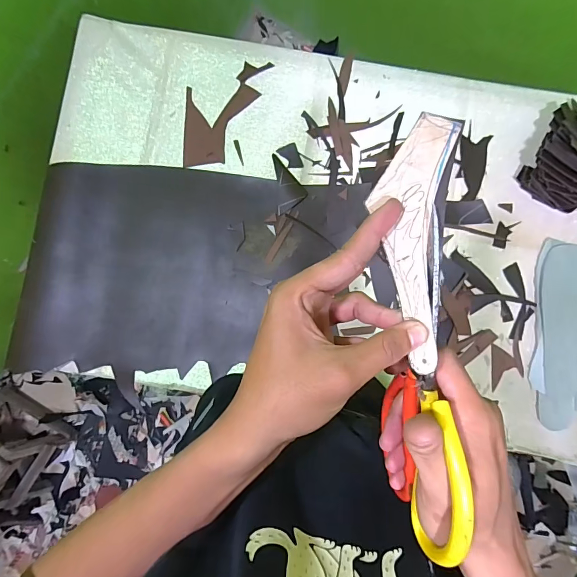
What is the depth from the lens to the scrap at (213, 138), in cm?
65.0
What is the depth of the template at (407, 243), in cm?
23.5
